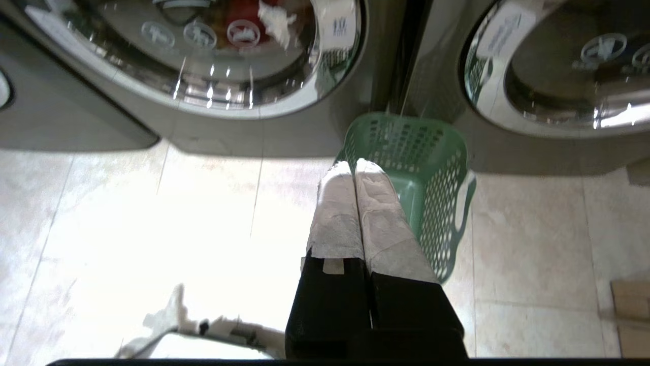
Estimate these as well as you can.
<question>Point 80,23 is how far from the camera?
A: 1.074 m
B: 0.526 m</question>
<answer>B</answer>
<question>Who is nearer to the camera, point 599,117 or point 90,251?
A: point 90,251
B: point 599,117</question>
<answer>B</answer>
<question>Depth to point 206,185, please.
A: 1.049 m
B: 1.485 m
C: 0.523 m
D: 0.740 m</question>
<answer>A</answer>
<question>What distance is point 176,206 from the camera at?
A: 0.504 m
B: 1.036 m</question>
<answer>B</answer>
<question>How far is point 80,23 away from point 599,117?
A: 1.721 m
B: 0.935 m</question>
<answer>B</answer>
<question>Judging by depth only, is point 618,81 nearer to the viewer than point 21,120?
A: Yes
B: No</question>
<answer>A</answer>
